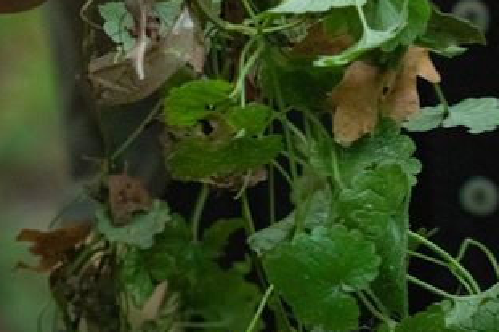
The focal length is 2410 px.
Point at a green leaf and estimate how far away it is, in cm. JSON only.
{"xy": [382, 225], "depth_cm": 103.8}
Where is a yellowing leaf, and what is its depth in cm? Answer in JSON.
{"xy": [379, 93], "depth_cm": 107.4}
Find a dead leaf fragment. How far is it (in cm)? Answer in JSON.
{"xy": [146, 63], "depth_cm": 108.0}
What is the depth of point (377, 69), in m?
1.070
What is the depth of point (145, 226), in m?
1.167
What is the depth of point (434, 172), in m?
1.510
